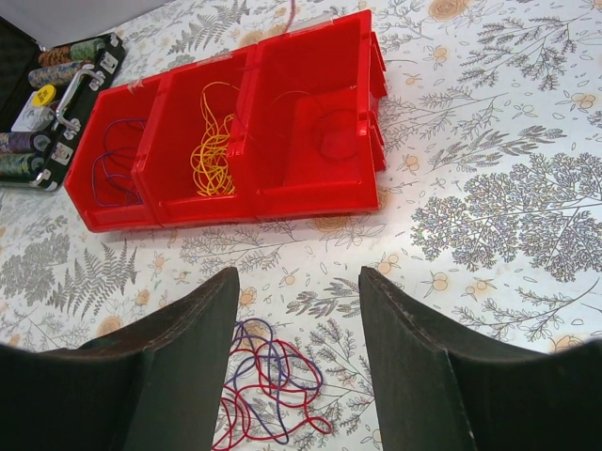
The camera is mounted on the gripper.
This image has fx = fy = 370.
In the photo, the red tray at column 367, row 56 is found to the right of the gripper.
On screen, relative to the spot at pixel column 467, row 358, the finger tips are higher.
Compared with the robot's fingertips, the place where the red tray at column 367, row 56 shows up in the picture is higher.
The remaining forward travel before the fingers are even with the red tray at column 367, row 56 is 232 millimeters.
